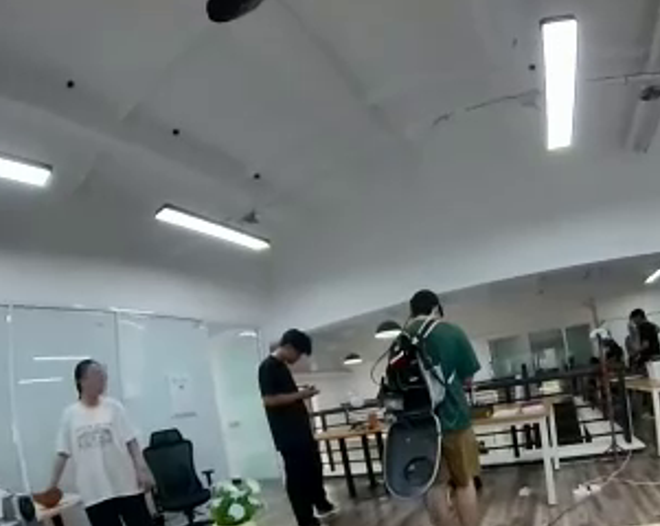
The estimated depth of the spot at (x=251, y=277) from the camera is 500.0 cm.
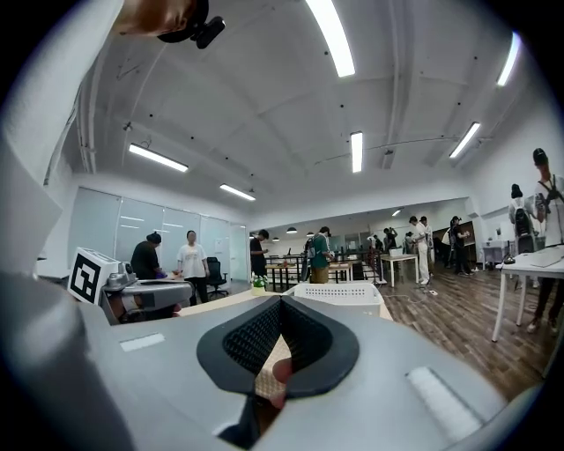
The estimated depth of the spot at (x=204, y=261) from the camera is 240.5 cm.
